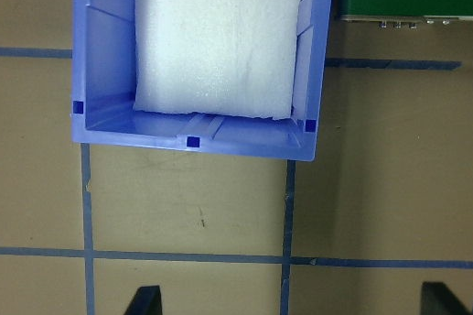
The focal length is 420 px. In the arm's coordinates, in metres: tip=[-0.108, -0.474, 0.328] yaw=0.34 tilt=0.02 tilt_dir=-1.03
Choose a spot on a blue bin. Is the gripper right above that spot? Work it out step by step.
Blue bin: at (104, 118)
Going straight down, the gripper lands at: (266, 152)
Offset right in the image ≈ -0.149 m
Offset up in the image ≈ 0.050 m
Image right, in the arm's axes = (cos(yaw), sin(yaw)) = (cos(0.34), sin(0.34)) = (0.943, 0.333)
Image up, in the arm's axes = (-sin(yaw), cos(yaw)) = (-0.333, 0.943)
Move = offset right × image right + offset up × image up = -0.149 × (0.943, 0.333) + 0.050 × (-0.333, 0.943) = (-0.157, -0.002) m
Goal = tip + move = (-0.108, -0.474) + (-0.157, -0.002) = (-0.265, -0.476) m
Length of the move = √((-0.157)² + (-0.002)²) = 0.157 m
Lined up (within 0.02 m)? 0.157 ≥ 0.02, so no
